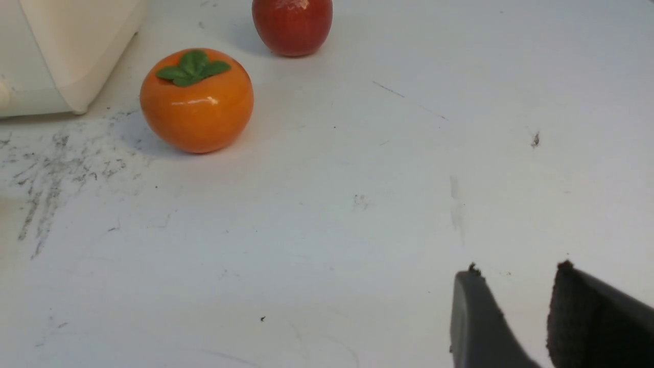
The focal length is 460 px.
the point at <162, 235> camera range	300mm.
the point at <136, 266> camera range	281mm.
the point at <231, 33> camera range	533mm.
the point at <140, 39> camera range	526mm.
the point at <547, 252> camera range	278mm.
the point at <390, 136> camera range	371mm.
